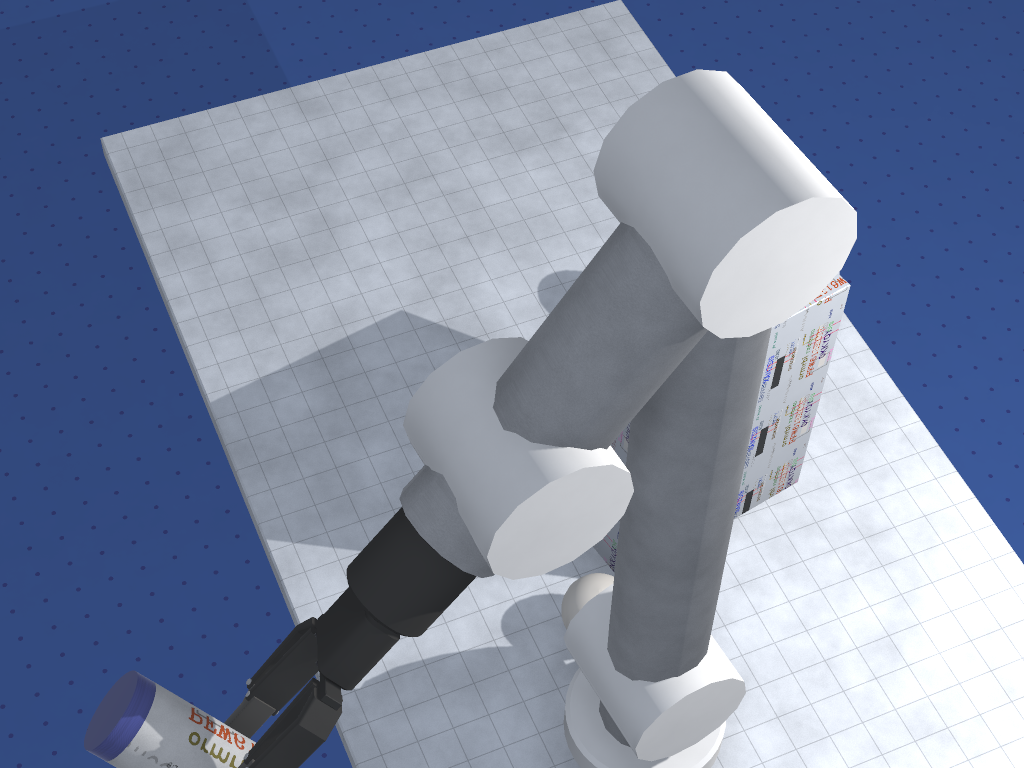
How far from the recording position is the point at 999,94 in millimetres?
3133

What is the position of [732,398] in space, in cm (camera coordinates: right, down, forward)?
(13.9, 0.9, 109.9)

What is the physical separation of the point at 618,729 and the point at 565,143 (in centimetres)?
76.5

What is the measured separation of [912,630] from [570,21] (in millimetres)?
895

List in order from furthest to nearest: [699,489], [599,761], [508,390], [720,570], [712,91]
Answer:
[599,761], [720,570], [699,489], [508,390], [712,91]

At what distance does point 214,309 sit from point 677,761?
0.693 metres

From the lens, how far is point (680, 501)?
1185 millimetres

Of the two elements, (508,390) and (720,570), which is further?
(720,570)

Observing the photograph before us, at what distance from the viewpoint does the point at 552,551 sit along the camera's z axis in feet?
3.674

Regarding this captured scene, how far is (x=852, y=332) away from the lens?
1.826m

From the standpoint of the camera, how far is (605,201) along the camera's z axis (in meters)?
1.036

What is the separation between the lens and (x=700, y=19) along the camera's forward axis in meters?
3.240

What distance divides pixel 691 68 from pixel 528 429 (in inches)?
86.27

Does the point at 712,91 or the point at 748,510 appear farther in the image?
the point at 748,510

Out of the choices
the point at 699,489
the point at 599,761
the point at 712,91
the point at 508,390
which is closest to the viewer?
the point at 712,91

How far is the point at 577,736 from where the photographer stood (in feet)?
4.897

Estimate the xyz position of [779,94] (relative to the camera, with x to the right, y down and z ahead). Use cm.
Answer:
(47.9, -51.8, 311.8)

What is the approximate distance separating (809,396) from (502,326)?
37.3 cm

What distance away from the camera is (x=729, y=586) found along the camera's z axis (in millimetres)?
1630

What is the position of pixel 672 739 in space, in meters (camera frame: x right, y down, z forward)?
(0.132, 0.292, 1.430)

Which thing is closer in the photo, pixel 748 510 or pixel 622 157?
pixel 622 157

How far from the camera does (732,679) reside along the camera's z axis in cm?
140.0

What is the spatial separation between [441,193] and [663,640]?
2.465ft
